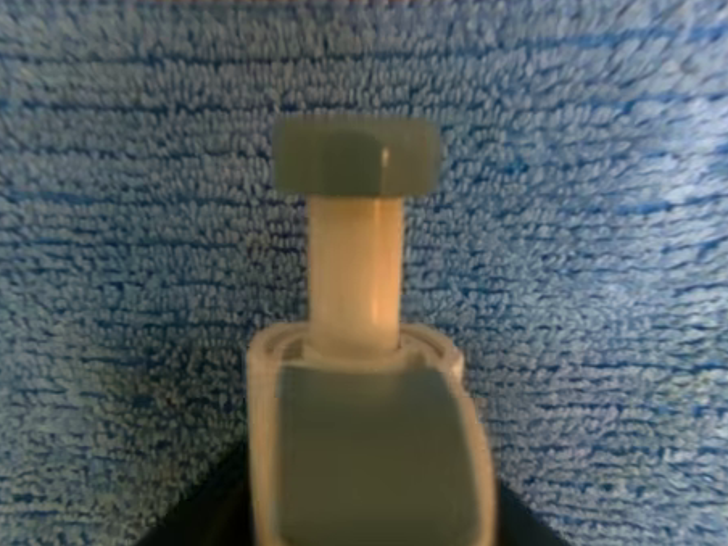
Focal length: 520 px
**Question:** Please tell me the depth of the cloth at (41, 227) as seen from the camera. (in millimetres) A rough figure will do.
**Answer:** ~85 millimeters.

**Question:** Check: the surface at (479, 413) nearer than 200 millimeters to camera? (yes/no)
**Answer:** Yes.

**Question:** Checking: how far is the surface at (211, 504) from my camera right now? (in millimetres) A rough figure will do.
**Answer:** ~67 millimeters.

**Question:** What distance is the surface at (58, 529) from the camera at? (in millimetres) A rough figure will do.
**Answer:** ~98 millimeters.

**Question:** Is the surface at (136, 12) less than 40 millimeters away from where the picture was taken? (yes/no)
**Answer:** No.

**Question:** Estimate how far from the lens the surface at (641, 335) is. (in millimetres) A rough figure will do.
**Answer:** ~84 millimeters.

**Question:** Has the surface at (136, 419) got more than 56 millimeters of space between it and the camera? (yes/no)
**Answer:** Yes.

